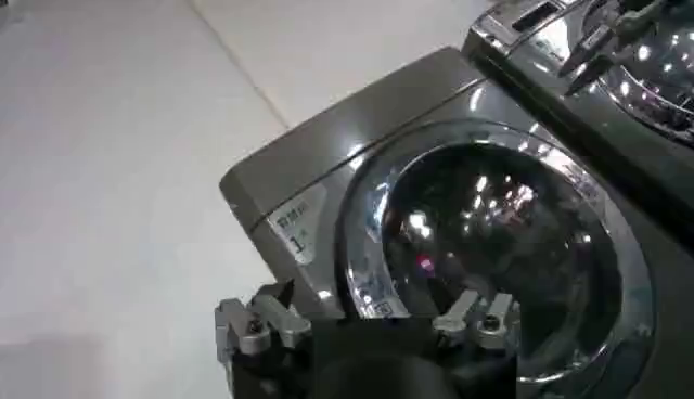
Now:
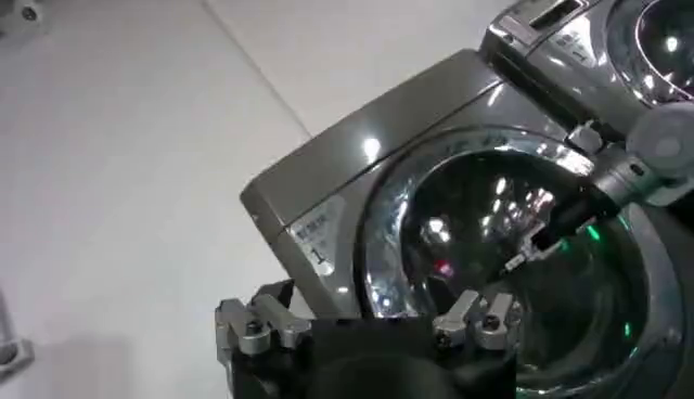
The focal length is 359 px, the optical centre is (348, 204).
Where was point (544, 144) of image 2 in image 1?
[526, 142]
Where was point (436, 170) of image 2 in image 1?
[418, 161]
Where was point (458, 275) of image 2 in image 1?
[438, 270]
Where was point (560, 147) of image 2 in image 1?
[542, 146]
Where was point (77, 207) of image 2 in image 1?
[49, 202]
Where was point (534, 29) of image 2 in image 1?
[515, 30]
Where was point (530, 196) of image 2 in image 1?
[511, 194]
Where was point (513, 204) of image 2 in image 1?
[494, 201]
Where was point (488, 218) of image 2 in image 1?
[469, 214]
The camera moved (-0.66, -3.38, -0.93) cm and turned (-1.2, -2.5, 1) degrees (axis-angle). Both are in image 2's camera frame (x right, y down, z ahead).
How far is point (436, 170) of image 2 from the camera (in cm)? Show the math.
In image 1: (418, 161)
Lens distortion: small
With the camera's turn undone = (418, 161) rotated by (1.2, 2.5, -1) degrees = (434, 152)
Parallax in y = 152 - 170 = -18 px
Pixels from centre = 152 - 204 = -52 px
Depth = (focal length × move down - pixels from centre × move ahead) / parallax = (359 × (-3.38) - (-52) × (-0.93)) / (-18) = (-1213.42 - 48.36) / (-18) = -1261.78 / (-18) = 70.1 cm
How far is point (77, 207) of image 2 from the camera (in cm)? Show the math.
In image 1: (49, 202)
Lens distortion: small
With the camera's turn undone = (49, 202) rotated by (1.2, 2.5, -1) degrees = (75, 200)
Parallax in y = 200 - 207 = -7 px, too small to triangulate
Estimated depth ≈ 160.6 cm
